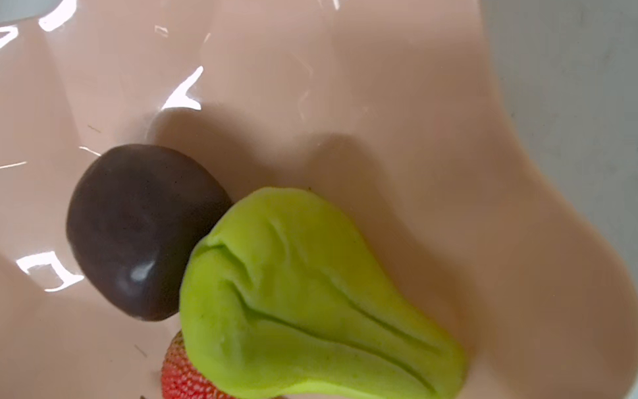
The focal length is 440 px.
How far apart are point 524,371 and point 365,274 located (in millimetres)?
48

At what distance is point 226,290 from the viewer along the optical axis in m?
0.131

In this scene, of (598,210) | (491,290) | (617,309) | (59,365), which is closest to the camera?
(617,309)

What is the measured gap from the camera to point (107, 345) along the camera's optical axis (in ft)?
0.648

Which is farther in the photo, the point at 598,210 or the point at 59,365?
the point at 59,365

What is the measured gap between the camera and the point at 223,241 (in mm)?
136

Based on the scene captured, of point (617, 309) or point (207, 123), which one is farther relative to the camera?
point (207, 123)

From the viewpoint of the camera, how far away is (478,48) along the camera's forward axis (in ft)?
0.378

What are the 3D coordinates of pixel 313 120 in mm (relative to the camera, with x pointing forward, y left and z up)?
(164, 3, 26)

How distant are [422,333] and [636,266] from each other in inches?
3.07

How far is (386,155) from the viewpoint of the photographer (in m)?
0.146

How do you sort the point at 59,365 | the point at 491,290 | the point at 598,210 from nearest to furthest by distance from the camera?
the point at 491,290
the point at 598,210
the point at 59,365

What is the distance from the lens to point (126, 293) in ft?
0.480

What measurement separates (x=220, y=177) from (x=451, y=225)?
9.8 centimetres

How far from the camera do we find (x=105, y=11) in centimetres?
16.2

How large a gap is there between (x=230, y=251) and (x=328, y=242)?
0.099 feet

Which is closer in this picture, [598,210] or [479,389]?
[479,389]

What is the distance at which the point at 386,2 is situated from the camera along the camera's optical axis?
0.416 ft

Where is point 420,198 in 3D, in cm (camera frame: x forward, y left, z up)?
(13.7, -3.0, -0.1)

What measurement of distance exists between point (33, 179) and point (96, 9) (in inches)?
2.91

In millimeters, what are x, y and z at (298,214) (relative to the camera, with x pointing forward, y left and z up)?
(140, 7, -5)

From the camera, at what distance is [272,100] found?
169 mm

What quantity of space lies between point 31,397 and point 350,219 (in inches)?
6.36
